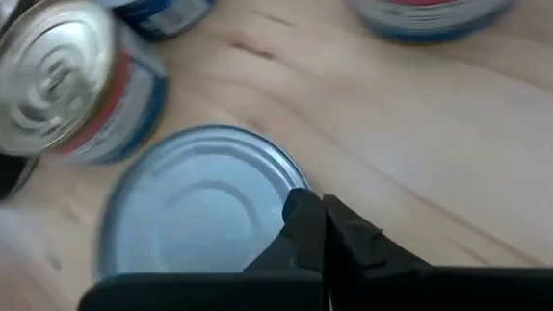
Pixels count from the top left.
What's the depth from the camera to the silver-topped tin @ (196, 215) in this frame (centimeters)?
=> 14.0 centimeters or so.
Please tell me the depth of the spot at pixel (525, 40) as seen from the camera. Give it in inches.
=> Maybe 4.8 inches.
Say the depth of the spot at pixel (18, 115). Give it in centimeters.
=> The spot at pixel (18, 115) sits about 15.3 centimeters away.
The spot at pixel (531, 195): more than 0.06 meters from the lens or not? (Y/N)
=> Y
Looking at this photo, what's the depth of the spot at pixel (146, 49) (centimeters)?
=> Its depth is about 17.6 centimeters.
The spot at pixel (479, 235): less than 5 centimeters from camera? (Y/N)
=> N
